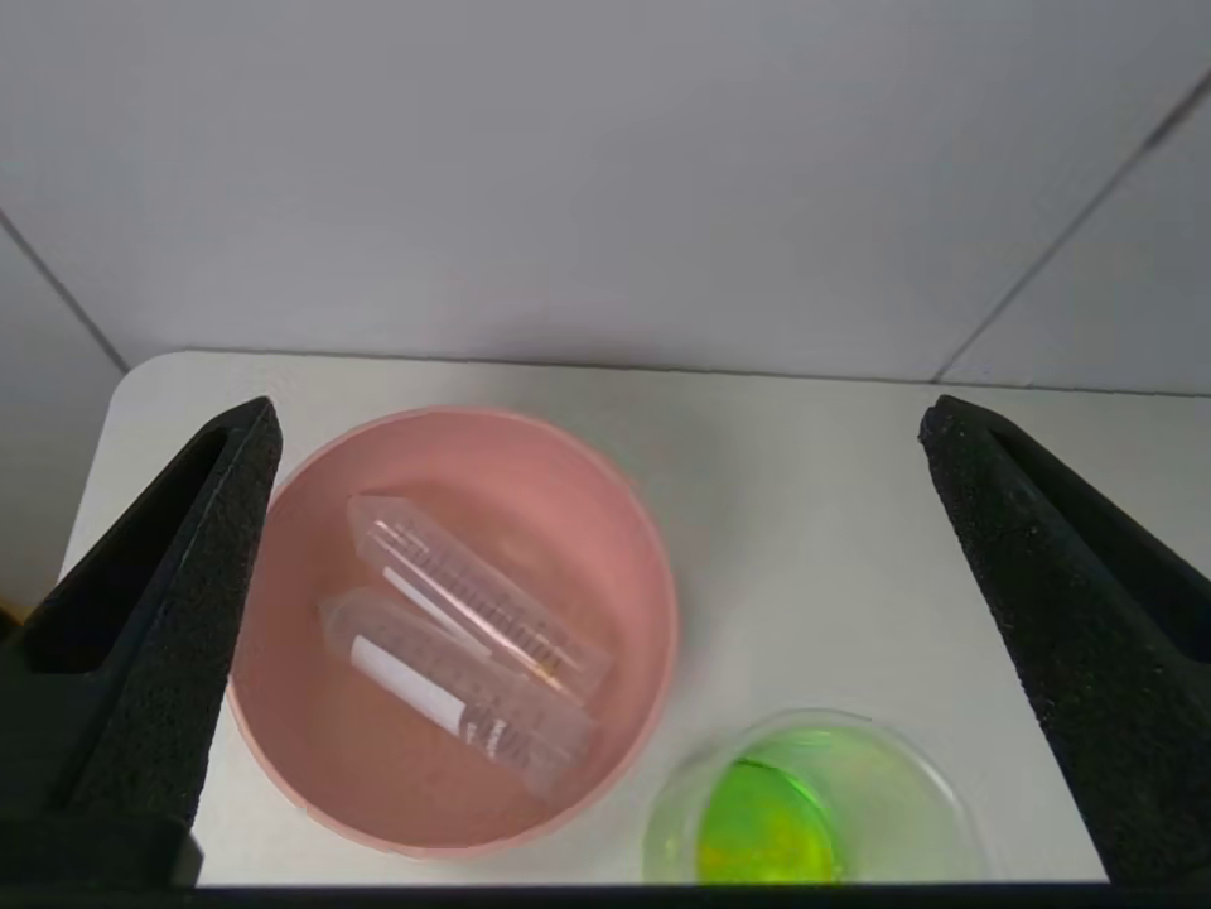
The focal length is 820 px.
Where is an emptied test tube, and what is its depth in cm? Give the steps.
Pixel: (478, 604)
Edge pixels: (348, 505), (592, 693)
Size in the image = √((592 − 348)² + (693 − 505)²) = 308 px
Real size ≈ 11.8 cm
Depth = focal length × real size / size in the image = 820 × 11.8 / 308 = 31.4 cm
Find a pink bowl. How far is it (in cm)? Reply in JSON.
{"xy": [517, 487], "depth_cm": 33.0}
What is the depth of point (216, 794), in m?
0.319
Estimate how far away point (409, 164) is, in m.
0.278
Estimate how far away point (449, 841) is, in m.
0.252
